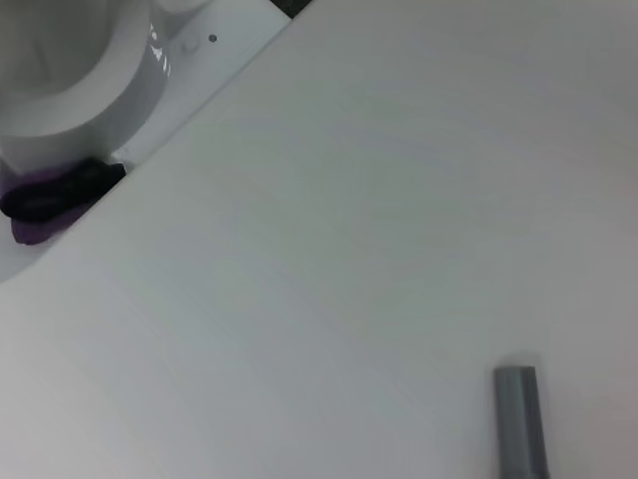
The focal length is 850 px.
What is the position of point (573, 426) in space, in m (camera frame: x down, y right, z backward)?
(0.055, 0.075, -0.257)

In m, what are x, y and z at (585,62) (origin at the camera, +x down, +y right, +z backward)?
(-0.058, 0.087, -0.285)

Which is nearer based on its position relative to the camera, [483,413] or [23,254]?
[483,413]

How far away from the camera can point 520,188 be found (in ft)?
0.899

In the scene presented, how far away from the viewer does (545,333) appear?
0.864ft

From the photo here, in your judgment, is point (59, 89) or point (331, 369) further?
point (59, 89)

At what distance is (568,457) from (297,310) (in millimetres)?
90

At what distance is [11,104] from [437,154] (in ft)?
1.672

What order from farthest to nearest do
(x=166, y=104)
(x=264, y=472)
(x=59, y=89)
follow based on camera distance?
(x=166, y=104) > (x=59, y=89) > (x=264, y=472)

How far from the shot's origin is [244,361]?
0.848 ft

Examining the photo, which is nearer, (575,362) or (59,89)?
(575,362)

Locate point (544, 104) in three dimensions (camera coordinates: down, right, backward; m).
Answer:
(-0.044, 0.073, -0.281)

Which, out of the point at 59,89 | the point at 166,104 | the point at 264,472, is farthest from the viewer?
the point at 166,104

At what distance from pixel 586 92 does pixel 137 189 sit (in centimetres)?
14.9

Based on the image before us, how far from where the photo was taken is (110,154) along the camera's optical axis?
769 mm

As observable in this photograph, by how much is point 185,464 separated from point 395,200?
10.3 cm

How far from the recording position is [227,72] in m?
0.815

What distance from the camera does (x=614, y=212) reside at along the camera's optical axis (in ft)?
0.896

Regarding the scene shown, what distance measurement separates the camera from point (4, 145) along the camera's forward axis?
709 mm

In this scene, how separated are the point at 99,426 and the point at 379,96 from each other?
0.136m

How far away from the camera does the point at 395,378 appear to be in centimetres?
25.9

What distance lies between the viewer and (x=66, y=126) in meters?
0.695

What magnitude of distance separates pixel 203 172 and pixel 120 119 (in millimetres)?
488
